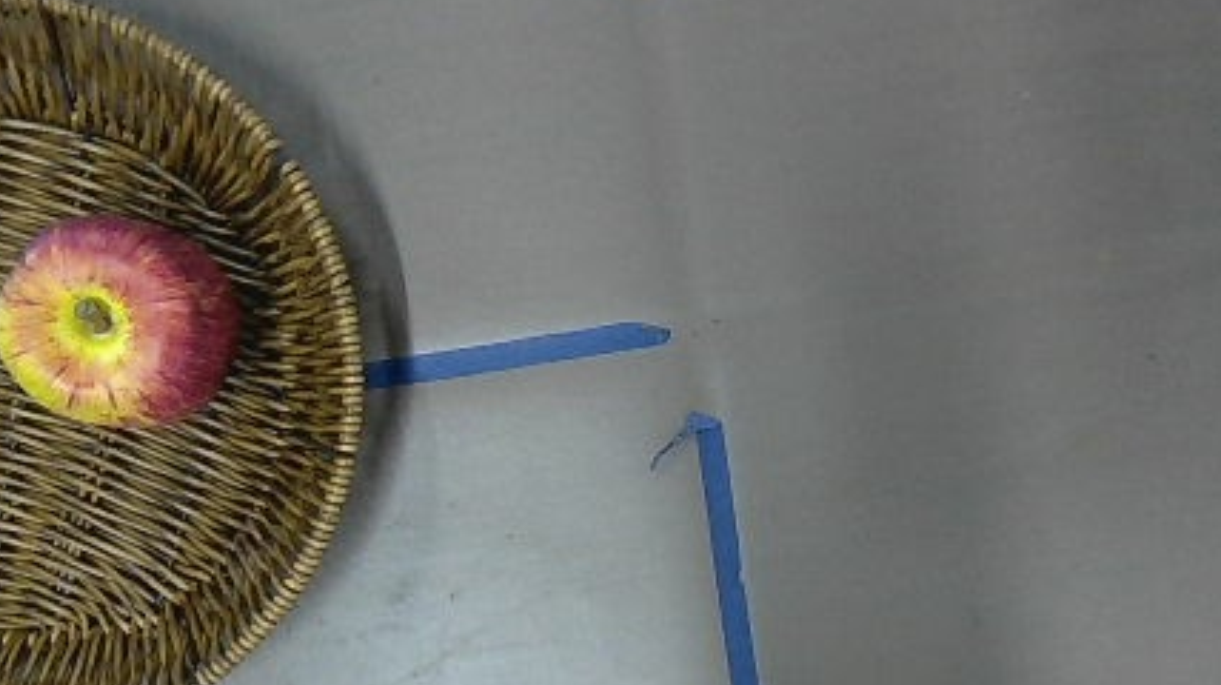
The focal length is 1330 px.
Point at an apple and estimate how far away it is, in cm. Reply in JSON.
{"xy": [112, 323], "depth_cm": 41.1}
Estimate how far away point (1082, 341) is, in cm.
47.5
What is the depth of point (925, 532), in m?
0.482
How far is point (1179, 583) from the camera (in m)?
0.485
